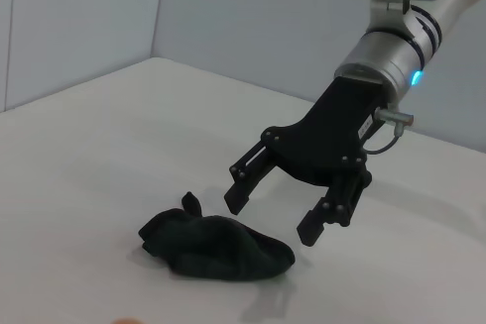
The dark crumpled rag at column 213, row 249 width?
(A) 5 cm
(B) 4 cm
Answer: A
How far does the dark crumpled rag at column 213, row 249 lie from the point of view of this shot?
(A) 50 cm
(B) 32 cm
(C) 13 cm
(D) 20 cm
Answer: A
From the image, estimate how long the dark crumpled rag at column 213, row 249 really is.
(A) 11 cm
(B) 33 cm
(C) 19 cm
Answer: A
